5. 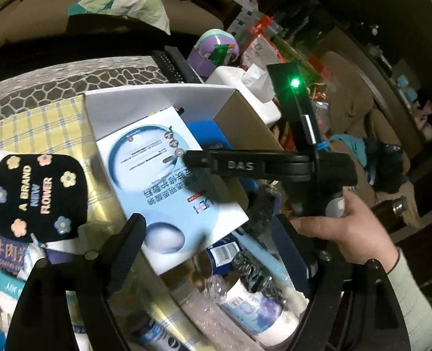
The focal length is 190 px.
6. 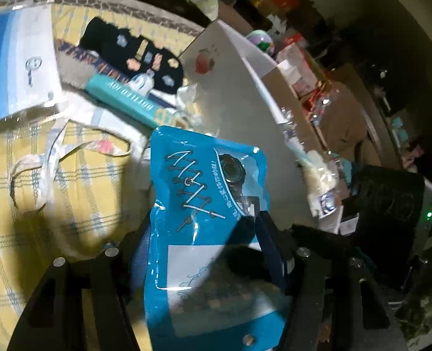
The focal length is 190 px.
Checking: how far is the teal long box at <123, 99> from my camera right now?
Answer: The teal long box at <123, 99> sits about 17.1 cm away.
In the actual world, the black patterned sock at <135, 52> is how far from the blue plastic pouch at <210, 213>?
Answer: Around 25.4 cm.
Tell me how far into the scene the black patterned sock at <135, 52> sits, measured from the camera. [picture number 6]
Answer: About 22.3 cm.
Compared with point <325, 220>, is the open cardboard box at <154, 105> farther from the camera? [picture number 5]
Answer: Yes.
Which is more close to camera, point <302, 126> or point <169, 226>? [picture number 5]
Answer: I'd say point <302, 126>.
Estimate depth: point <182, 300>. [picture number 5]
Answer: 17.5 cm or so.
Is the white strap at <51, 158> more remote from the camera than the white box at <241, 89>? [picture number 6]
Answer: No.
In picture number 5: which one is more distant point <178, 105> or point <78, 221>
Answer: The farther one is point <178, 105>.
